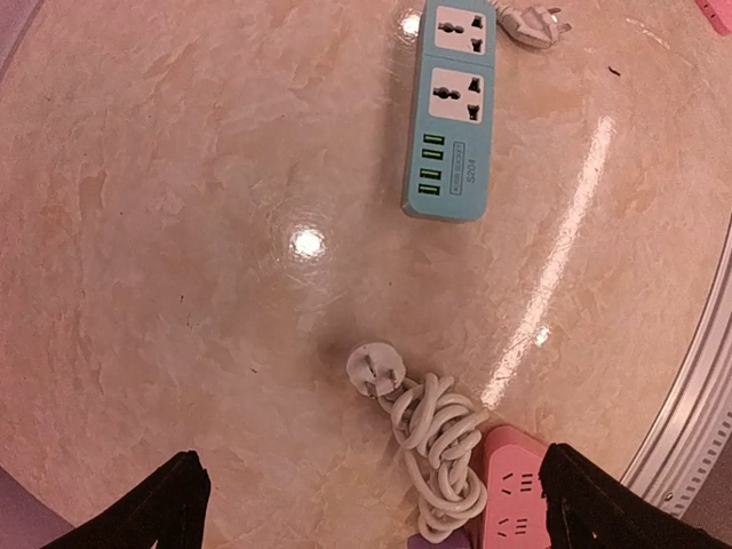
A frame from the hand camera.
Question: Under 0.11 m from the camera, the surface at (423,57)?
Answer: no

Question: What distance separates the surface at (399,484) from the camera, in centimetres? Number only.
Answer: 27.9

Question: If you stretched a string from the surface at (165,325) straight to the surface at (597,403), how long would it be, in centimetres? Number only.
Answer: 33.8

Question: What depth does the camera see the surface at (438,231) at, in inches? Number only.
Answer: 10.5

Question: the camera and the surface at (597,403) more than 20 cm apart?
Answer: yes

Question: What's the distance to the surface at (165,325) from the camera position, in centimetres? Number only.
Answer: 27.0

